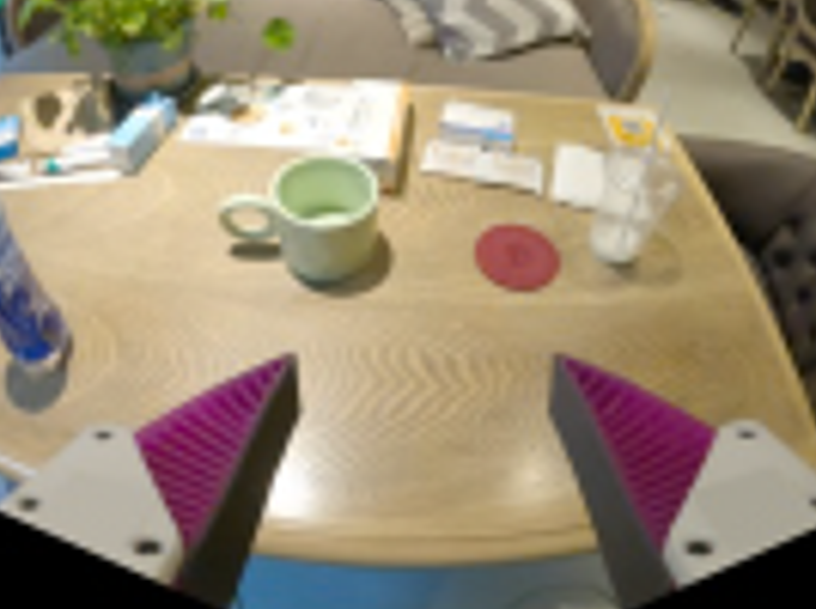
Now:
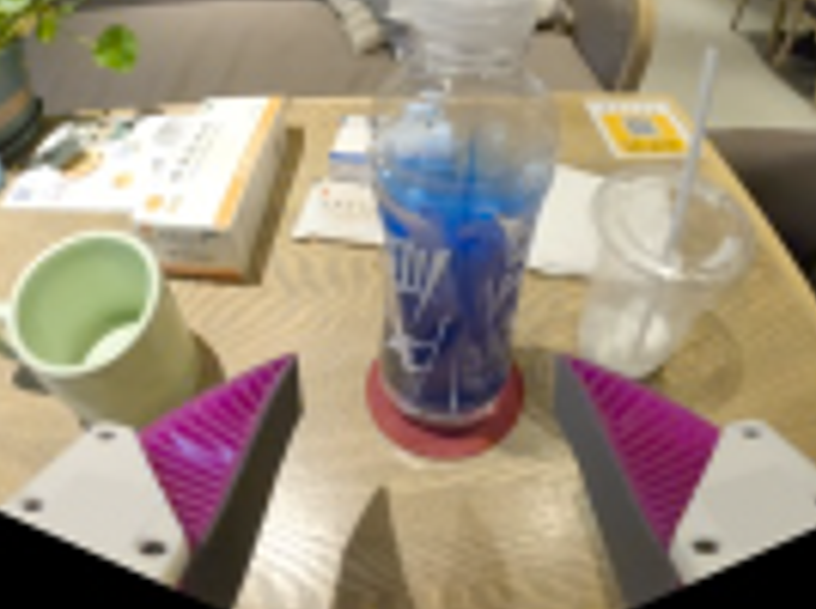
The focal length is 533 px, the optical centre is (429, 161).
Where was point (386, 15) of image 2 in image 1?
[439, 18]
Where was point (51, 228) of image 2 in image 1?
[235, 157]
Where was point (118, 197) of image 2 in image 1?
[288, 140]
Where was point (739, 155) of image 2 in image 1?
[705, 156]
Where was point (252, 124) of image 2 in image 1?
[394, 101]
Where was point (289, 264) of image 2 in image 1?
[420, 186]
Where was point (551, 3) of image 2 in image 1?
[572, 21]
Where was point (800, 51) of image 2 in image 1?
[791, 77]
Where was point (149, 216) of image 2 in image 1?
[342, 149]
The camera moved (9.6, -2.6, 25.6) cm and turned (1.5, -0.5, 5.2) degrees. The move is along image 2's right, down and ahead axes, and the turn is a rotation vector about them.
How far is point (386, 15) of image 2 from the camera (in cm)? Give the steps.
Same point in image 1: (439, 18)
Lens distortion: small
Corrected for the turn = (439, 18) rotated by (-1.5, 0.5, -5.2) degrees = (431, 32)
Parallax in x = 431 − 386 = 45 px
Pixels from centre = 431 − 429 = 2 px
Depth = (focal length × move right − pixels from centre × move ahead) / parallax = (533 × 9.6 − 2 × 25.6) / 45 = (5116.8 − 51.2) / 45 = 5065.6 / 45 = 112.6 cm
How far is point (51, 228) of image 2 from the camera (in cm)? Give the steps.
Same point in image 1: (235, 157)
Lens distortion: too large to triangulate
Depth ≈ 37.2 cm
